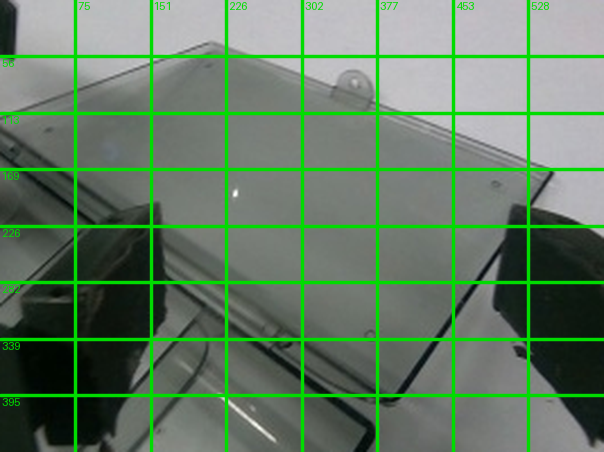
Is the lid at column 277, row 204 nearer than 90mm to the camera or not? Nope
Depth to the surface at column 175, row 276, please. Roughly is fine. Close to 132mm.
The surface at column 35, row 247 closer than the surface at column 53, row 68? Yep
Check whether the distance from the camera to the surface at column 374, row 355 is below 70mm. Nope
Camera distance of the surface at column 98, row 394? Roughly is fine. I'd say 71mm.
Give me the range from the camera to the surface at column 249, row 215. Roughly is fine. Depth: 198mm.
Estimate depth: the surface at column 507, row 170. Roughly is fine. 197mm.
